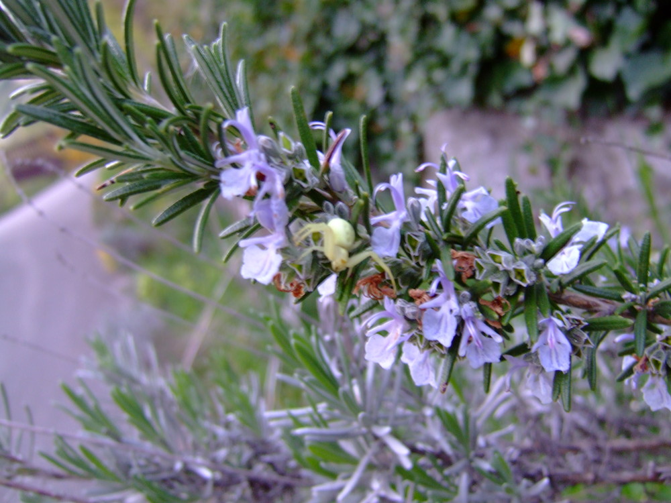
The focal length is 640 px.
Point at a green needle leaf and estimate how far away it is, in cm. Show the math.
Pixel: (304, 129)
Edges: (292, 87), (317, 170)
Size in pixels = √((317 − 292)² + (170 − 87)²) = 87 px
True size ≈ 1.7 cm
Distance = focal length × true size ÷ size in pixels = 640 × 1.7 ÷ 87 = 12.5 cm
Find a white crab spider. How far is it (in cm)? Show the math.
Pixel: (339, 246)
Edges: (304, 226), (393, 275)
Size in pixels = √((393 − 304)² + (275 − 226)²) = 102 px
True size ≈ 1.8 cm
Distance = focal length × true size ÷ size in pixels = 640 × 1.8 ÷ 102 = 11.3 cm
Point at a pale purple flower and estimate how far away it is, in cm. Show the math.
Pixel: (242, 159)
Edges: (239, 196), (246, 108)
Size in pixels = √((246 − 239)² + (196 − 108)²) = 88 px
True size ≈ 1.6 cm
Distance = focal length × true size ÷ size in pixels = 640 × 1.6 ÷ 88 = 11.6 cm
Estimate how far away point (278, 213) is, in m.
0.111
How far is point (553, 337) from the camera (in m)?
0.120
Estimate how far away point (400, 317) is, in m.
0.122
